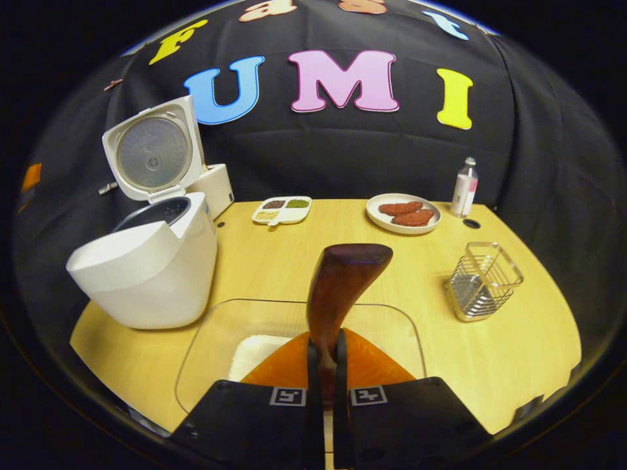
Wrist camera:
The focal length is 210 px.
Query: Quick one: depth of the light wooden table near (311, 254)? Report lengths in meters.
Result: around 0.408 m
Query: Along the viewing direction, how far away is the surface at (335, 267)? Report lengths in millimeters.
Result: around 88 mm
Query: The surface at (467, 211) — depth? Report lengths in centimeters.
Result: around 46.6 cm
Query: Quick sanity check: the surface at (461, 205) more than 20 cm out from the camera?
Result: yes
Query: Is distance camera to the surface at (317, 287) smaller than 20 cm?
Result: yes
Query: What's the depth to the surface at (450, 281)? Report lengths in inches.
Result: around 11.1 in
